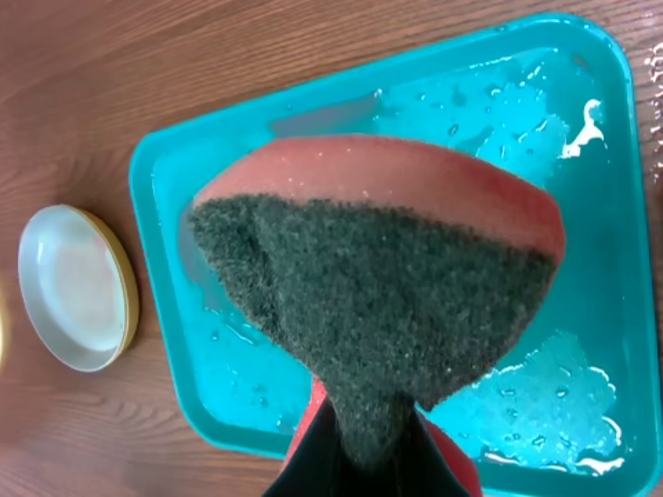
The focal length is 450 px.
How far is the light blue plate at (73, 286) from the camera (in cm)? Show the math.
Actual span ≈ 18.7 cm
Edges: (55, 204), (101, 369)
Span in the image = sqrt((101 - 55)^2 + (369 - 204)^2) = 171 px
Depth = focal length * actual span / span in the image = 450 * 18.7 / 171 = 49.2 cm
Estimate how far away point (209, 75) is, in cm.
37.8
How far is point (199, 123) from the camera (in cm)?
37.4
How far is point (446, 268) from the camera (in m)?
0.066
